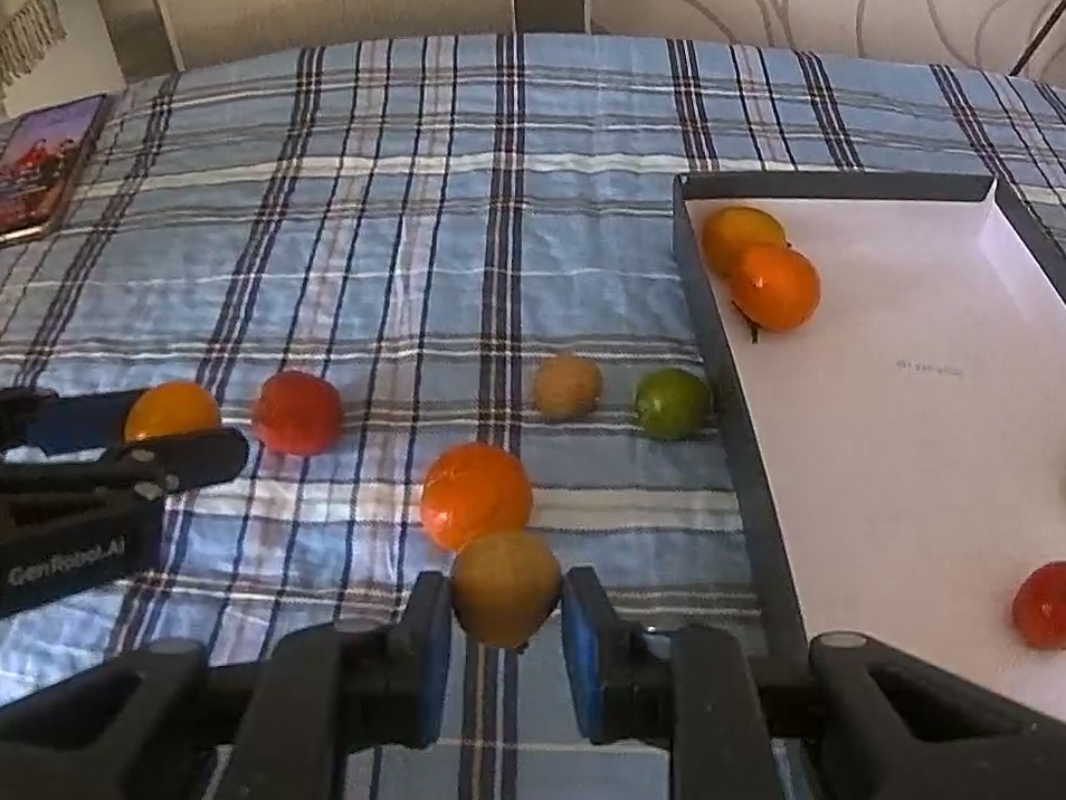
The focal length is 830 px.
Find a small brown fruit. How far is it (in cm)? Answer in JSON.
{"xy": [507, 575], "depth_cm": 13.4}
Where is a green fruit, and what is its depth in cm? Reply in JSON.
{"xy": [668, 399], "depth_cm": 30.1}
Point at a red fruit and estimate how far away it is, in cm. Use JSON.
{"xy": [1059, 600], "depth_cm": 21.5}
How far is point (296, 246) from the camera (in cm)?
40.5
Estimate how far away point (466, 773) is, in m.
0.23
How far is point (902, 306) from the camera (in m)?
0.34
